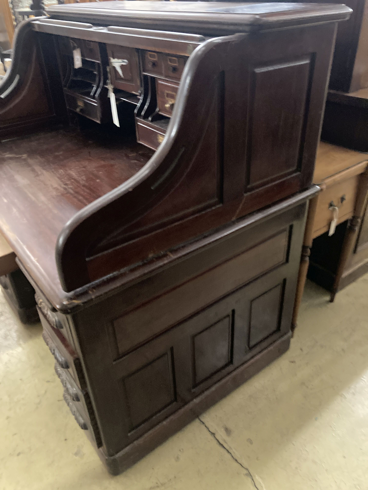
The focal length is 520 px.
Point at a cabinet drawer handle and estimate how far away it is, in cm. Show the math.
Position in the image: (75, 411)
Edge pixels: (64, 392), (86, 430)
Apparent span = sqrt((86 - 64)**2 + (430 - 392)**2) = 44 px
True span ~ 12.4 cm
Depth = focal length * true span / apparent span = 520 * 12.4 / 44 = 146.5 cm
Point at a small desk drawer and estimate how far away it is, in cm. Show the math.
Position in the image: (335, 198)
Edge pixels: (313, 237), (358, 175)
Apparent span = sqrt((358 - 313)**2 + (237 - 175)**2) = 77 px
True span ~ 25.2 cm
Depth = focal length * true span / apparent span = 520 * 25.2 / 77 = 170.2 cm
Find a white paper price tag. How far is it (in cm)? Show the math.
Position in the image: (114, 108)
Edge pixels: (110, 88), (118, 127)
Apparent span = sqrt((118 - 110)**2 + (127 - 88)**2) = 40 px
True span ~ 11.0 cm
Depth = focal length * true span / apparent span = 520 * 11.0 / 40 = 143.0 cm
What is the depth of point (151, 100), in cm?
133.2
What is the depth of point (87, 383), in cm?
126.7
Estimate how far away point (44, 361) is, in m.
1.838
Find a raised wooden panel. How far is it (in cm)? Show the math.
Position in the image: (199, 293)
Edge pixels: (116, 338), (287, 241)
Apparent span = sqrt((287 - 116)**2 + (338 - 241)**2) = 197 px
True span ~ 51.7 cm
Depth = focal length * true span / apparent span = 520 * 51.7 / 197 = 136.5 cm
